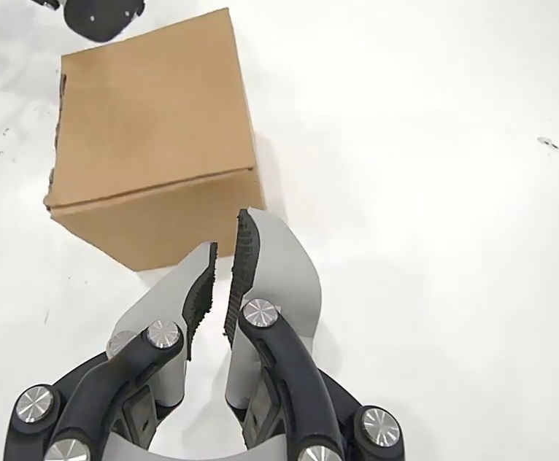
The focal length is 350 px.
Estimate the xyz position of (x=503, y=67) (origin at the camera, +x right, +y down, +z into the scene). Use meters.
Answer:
(0.128, -0.094, 0.220)

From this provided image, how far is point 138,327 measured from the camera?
0.282 ft

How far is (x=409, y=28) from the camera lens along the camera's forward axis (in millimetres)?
237

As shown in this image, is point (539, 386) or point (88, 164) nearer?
point (88, 164)

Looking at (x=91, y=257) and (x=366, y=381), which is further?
(x=91, y=257)

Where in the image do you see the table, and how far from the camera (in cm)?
(451, 73), 22.2 cm

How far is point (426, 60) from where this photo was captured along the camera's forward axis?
22.7cm

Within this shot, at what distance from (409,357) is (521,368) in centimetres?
4.5

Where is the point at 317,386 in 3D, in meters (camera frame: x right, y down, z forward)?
(0.007, 0.032, 0.074)

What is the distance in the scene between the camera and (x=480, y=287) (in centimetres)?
17.7

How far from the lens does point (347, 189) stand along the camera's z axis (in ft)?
0.66

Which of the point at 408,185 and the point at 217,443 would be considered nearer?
the point at 217,443

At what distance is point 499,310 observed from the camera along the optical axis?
0.17 m

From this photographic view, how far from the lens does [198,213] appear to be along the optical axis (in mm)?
142

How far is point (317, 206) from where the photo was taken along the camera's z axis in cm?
19.7

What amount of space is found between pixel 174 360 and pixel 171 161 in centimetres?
7.2

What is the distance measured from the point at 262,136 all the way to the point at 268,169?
0.02 meters

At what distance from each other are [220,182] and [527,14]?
0.774 ft
